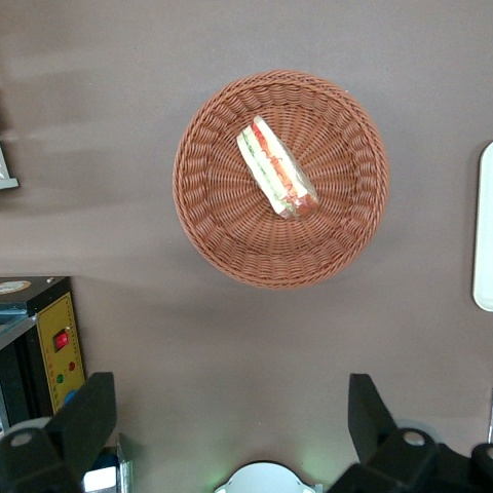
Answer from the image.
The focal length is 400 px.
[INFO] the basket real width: 11.4 inches
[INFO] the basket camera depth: 23.9 inches
